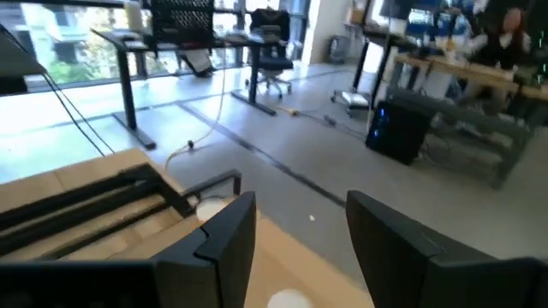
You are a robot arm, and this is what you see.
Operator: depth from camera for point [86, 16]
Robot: around 295.7 cm
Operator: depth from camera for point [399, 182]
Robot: around 225.7 cm
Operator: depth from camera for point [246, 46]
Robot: around 251.2 cm
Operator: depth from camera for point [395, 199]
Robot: around 205.3 cm
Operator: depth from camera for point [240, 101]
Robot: around 335.6 cm
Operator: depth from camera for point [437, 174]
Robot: around 245.3 cm
